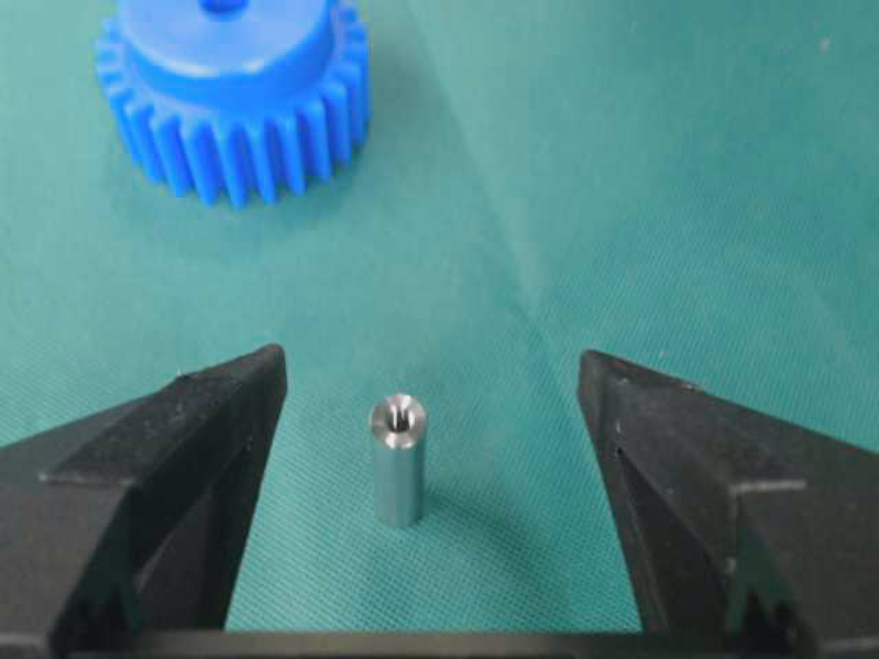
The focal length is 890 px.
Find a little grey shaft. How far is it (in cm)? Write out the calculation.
Pixel: (398, 422)
Opposite edges: (374, 461), (423, 461)
Apparent size = 423 − 374 = 49 px
Real size ≈ 1.0 cm
Depth = focal length × real size / apparent size = 890 × 1.0 / 49 = 18.2 cm
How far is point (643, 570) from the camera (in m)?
0.127
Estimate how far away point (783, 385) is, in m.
0.240
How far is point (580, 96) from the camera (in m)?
0.298
